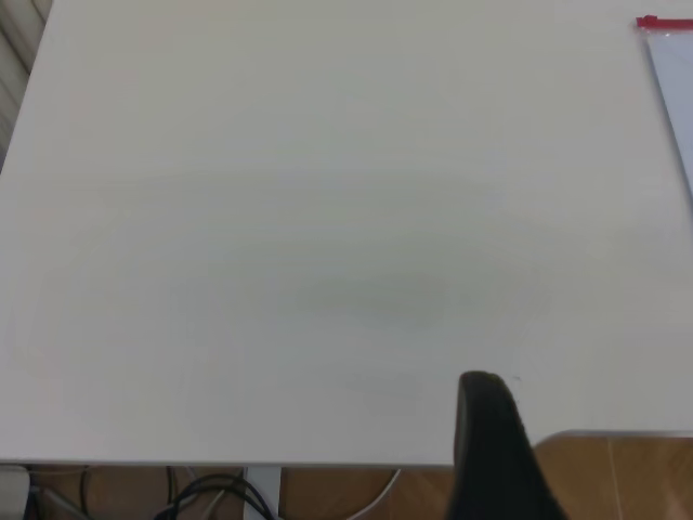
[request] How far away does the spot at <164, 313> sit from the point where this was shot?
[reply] 49.6 cm.
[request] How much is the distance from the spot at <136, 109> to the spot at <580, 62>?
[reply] 39.1 cm.
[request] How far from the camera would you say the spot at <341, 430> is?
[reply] 45.5 cm.
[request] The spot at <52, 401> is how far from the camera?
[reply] 46.8 cm.
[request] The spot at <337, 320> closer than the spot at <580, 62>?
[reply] Yes.
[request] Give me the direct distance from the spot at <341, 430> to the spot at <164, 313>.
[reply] 15.9 cm.
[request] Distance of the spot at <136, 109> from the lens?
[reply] 57.9 cm.
